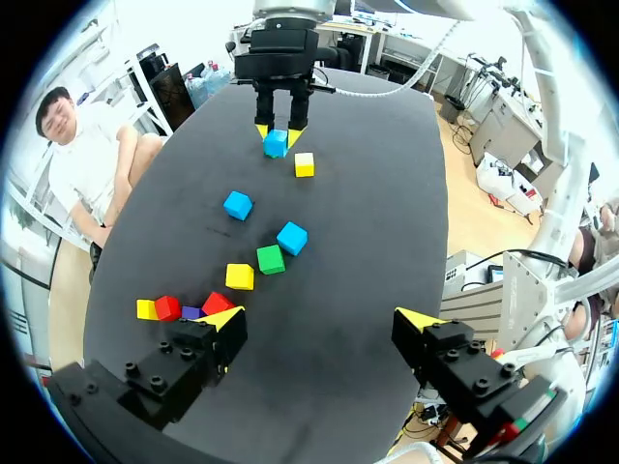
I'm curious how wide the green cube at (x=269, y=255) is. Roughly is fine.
It's about 3 centimetres across.
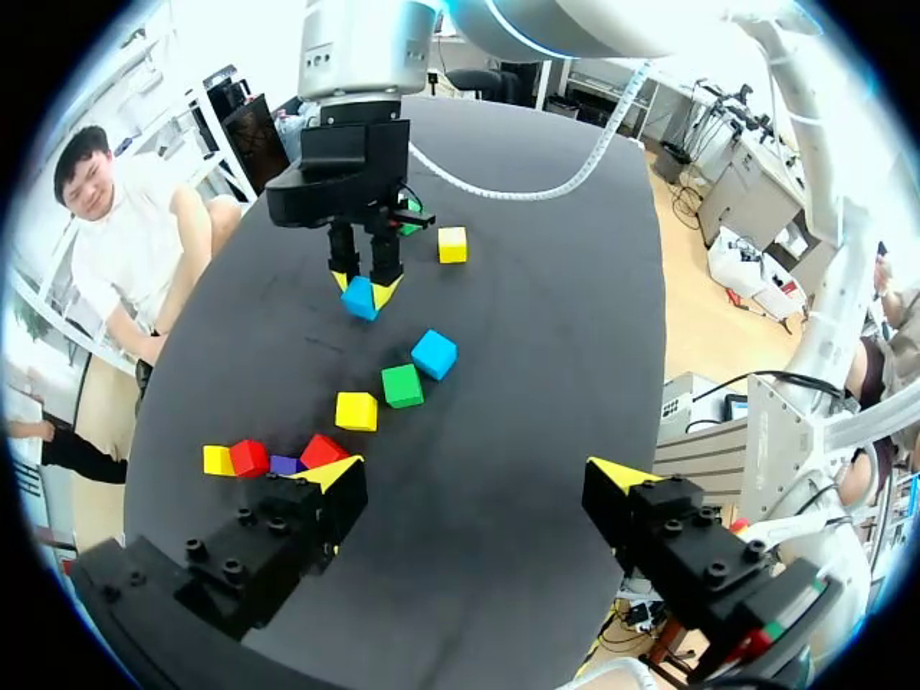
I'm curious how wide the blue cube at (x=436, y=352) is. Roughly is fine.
It's about 4 centimetres across.
